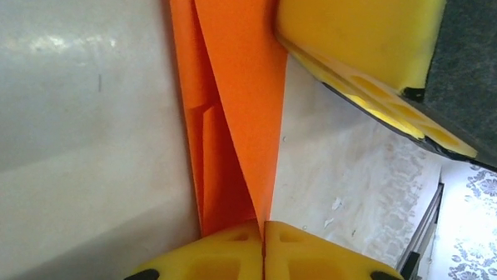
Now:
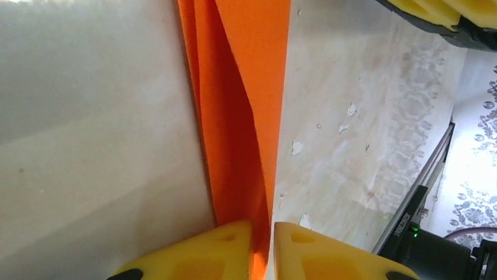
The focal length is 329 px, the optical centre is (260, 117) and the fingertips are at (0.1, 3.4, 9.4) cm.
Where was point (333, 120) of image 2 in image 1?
[318, 218]
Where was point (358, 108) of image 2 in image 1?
[342, 200]
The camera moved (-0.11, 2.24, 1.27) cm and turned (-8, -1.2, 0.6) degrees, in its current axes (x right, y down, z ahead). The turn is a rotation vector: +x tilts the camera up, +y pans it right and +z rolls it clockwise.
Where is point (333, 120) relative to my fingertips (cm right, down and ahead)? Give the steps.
In image 1: (318, 218)
Lens distortion: small
Corrected for the turn = (318, 218) rotated by (8, 1.2, -0.6) degrees = (324, 169)
Parallax in y = 169 - 120 = 49 px
Pixels from centre = 169 - 117 = 52 px
Depth = (focal length * move down - pixels from centre * move ahead) / parallax = (329 * 2.24 - 52 * 1.27) / 49 = (736.96 - 66.04) / 49 = 670.92 / 49 = 13.7 cm
Right of the camera = (x - centre x) * depth / focal length = (333 - 260) * 13.7 / 329 = 3.0 cm
Down from the camera = (y - centre y) * depth / focal length = (120 - 117) * 13.7 / 329 = 0.1 cm
Offset = (right, down, depth) - fingertips = (3.0, 0.1, 13.7) - (0.1, 3.4, 9.4) = (2.9, -3.3, 4.3) cm
Would closing now pinch that exact spot? no
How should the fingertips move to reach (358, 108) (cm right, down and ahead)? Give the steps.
In image 1: (342, 200)
Lens distortion: small
Corrected for the turn = (342, 200) rotated by (8, 1.2, -0.6) degrees = (348, 152)
Parallax in y = 152 - 108 = 44 px
Pixels from centre = 152 - 117 = 35 px
Depth = (focal length * move down - pixels from centre * move ahead) / parallax = (329 * 2.24 - 35 * 1.27) / 44 = (736.96 - 44.45) / 44 = 692.51 / 44 = 15.7 cm
Right of the camera = (x - centre x) * depth / focal length = (358 - 260) * 15.7 / 329 = 4.7 cm
Down from the camera = (y - centre y) * depth / focal length = (108 - 117) * 15.7 / 329 = -0.4 cm
Offset = (right, down, depth) - fingertips = (4.7, -0.4, 15.7) - (0.1, 3.4, 9.4) = (4.6, -3.8, 6.3) cm
Would closing now pinch that exact spot? no
